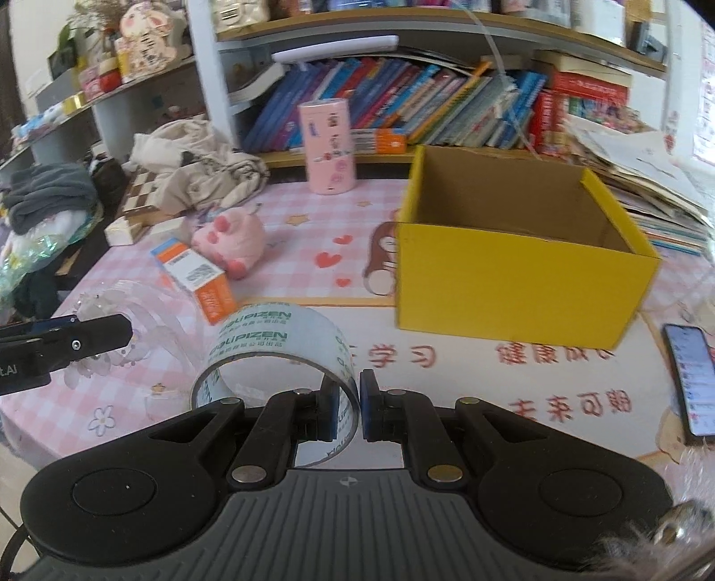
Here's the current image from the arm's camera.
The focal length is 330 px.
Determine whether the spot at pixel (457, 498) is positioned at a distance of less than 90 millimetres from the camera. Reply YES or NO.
YES
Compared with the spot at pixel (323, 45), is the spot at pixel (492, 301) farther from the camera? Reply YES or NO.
NO
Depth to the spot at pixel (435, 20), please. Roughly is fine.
443 millimetres
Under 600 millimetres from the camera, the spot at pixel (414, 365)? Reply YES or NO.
YES
